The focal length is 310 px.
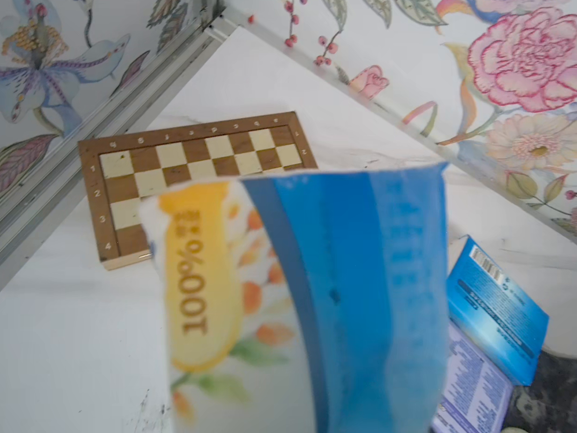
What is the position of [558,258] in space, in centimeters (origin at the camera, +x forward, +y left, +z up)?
(47.4, -43.9, -6.4)

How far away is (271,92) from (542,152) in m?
0.426

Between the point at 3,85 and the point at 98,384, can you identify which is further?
the point at 3,85

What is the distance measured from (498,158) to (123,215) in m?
0.545

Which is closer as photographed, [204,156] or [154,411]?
[154,411]

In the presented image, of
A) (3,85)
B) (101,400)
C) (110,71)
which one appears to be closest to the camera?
(101,400)

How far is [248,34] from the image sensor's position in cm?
47.1

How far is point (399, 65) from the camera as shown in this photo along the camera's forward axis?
457 millimetres

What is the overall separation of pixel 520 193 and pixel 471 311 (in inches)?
12.84

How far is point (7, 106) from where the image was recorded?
318mm

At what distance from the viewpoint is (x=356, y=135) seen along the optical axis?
0.458 meters

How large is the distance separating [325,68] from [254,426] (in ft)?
1.753

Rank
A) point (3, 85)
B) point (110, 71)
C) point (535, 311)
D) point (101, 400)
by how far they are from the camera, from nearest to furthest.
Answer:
point (101, 400) → point (3, 85) → point (535, 311) → point (110, 71)

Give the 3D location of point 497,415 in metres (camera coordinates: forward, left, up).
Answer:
(0.300, -0.210, -0.187)

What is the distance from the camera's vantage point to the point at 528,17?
1.136ft

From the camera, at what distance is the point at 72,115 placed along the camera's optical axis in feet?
1.295

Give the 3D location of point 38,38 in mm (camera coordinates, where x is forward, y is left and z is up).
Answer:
(309, 229, 154)

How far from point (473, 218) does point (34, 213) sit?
550 millimetres

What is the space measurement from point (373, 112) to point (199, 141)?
0.922 ft

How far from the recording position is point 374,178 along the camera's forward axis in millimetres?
60

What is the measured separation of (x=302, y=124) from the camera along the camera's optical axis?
438 millimetres

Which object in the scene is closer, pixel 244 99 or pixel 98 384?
pixel 98 384

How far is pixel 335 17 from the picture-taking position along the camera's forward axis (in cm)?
44.7
